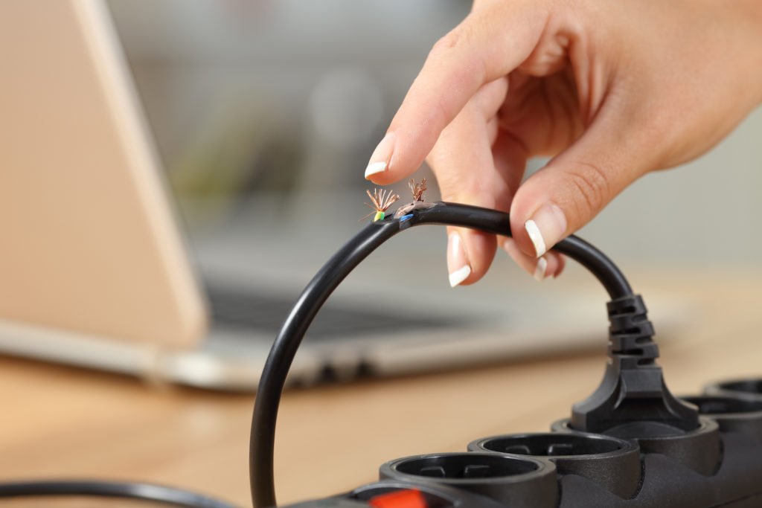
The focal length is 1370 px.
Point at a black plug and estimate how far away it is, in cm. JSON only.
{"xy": [632, 384], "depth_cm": 41.7}
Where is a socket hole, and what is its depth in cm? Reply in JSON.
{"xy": [465, 465], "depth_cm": 37.2}
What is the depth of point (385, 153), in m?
0.410
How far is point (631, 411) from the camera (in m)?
0.418
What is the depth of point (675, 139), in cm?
50.9
